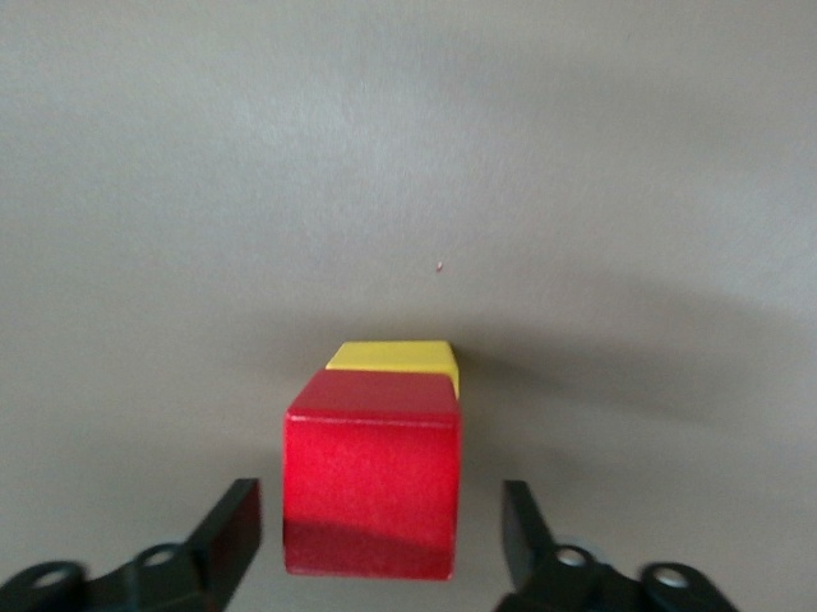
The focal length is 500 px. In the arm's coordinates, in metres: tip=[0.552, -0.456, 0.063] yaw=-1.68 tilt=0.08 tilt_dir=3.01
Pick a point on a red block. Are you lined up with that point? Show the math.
Red block: pixel (370, 492)
Where the gripper would land: (381, 498)
Gap right in the image ≈ 0.000 m
Gap up in the image ≈ 0.020 m
Image right, in the arm's axes = (cos(yaw), sin(yaw)) = (cos(-1.68), sin(-1.68)) = (-0.109, -0.994)
Image up, in the arm's axes = (-sin(yaw), cos(yaw)) = (0.994, -0.109)
Move = gap right * image right + gap up * image up = 0.000 * (-0.109, -0.994) + 0.020 * (0.994, -0.109) = (0.020, -0.002) m
New position = tip + move = (0.552, -0.456) + (0.020, -0.002) = (0.572, -0.458) m
Length of the move = sqrt(0.020^2 + (-0.002)^2) = 0.02010 m
Lined up (within 0.02 m)? 0.02010 >= 0.02, so no
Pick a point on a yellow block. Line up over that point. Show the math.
Yellow block: pixel (397, 358)
Where the gripper would land: (381, 498)
Gap right in the image ≈ 0.005 m
Gap up in the image ≈ 0.038 m
Image right, in the arm's axes = (cos(yaw), sin(yaw)) = (cos(-1.68), sin(-1.68)) = (-0.109, -0.994)
Image up, in the arm's axes = (-sin(yaw), cos(yaw)) = (0.994, -0.109)
Move = gap right * image right + gap up * image up = 0.005 * (-0.109, -0.994) + 0.038 * (0.994, -0.109) = (0.037, -0.009) m
New position = tip + move = (0.552, -0.456) + (0.037, -0.009) = (0.589, -0.465) m
Length of the move = sqrt(0.037^2 + (-0.009)^2) = 0.038 m
Lined up to begin with (within 0.02 m)? 0.038 >= 0.02, so no
